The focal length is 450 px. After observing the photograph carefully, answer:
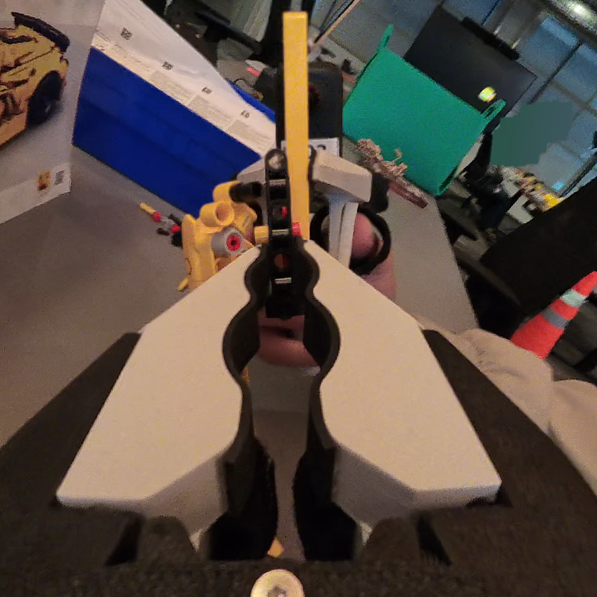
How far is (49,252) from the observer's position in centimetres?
32.7

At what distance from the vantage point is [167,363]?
8.7 cm

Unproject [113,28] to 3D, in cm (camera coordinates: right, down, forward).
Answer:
(-22.2, -32.8, 52.7)

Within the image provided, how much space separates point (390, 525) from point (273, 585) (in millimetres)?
18

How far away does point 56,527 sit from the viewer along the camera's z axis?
0.198ft

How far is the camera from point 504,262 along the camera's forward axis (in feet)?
4.683

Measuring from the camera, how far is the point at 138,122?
432 millimetres

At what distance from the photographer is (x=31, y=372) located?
0.250 meters

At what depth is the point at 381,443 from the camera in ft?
0.239

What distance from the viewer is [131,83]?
0.412 m

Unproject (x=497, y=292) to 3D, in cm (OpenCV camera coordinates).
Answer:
(49.3, -2.0, 112.1)

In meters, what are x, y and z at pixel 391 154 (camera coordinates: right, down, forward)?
(0.285, -0.444, 1.365)

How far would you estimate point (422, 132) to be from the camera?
1.322m
